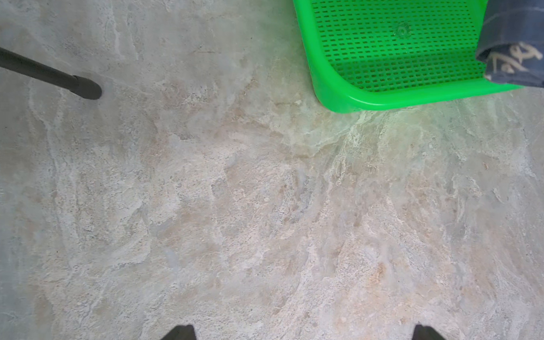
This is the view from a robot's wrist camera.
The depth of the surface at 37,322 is 257 millimetres.
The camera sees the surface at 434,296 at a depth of 298 millimetres.
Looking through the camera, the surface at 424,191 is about 321 millimetres away.
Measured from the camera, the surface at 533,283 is 315 millimetres away.
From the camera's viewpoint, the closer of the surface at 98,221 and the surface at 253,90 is the surface at 98,221.
